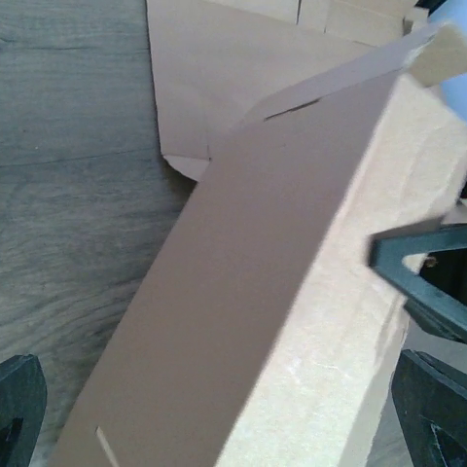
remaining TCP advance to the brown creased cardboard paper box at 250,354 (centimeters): 6.5
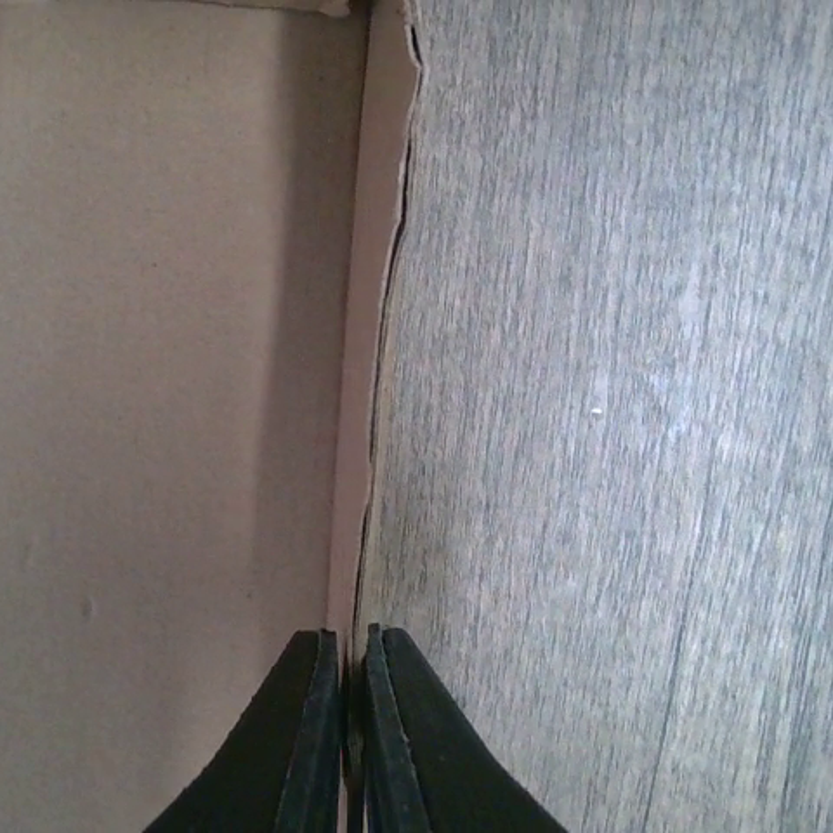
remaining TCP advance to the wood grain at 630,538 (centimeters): 4.3
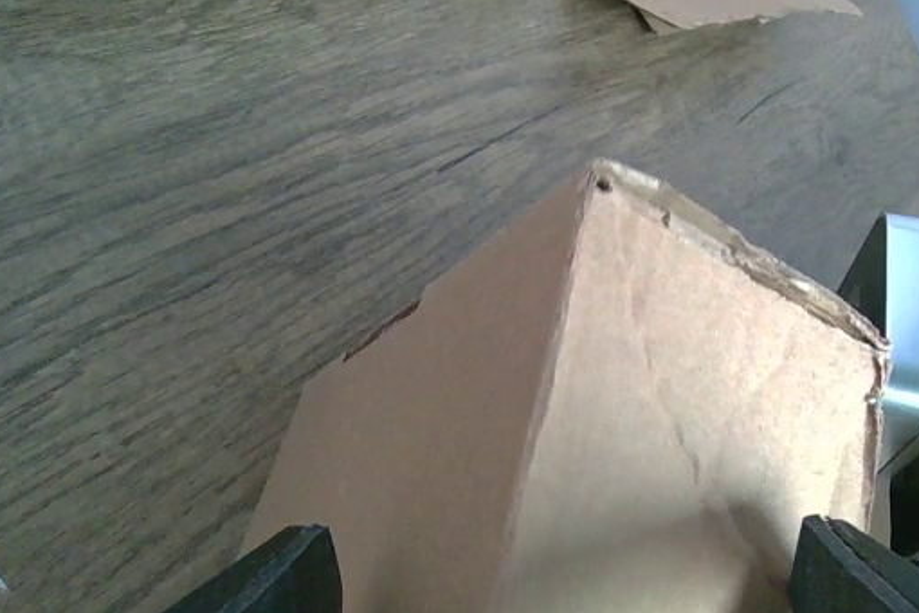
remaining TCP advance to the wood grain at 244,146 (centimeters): 17.2
